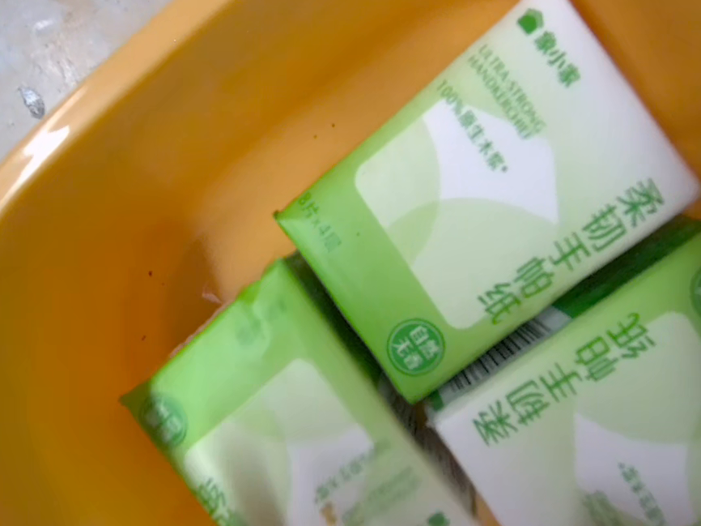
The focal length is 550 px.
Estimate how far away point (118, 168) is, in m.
0.10
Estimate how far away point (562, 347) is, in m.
0.11
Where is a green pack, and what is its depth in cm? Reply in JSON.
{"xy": [655, 399], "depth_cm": 11.3}
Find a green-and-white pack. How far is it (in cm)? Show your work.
Location: (525, 170)
Opposite edges: (413, 98), (556, 296)
Size in pixels = √((556 - 413)² + (296 - 98)²) = 244 px
Real size ≈ 4.8 cm
Depth = focal length × real size / size in pixels = 550 × 4.8 / 244 = 10.8 cm
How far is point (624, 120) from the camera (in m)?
0.11
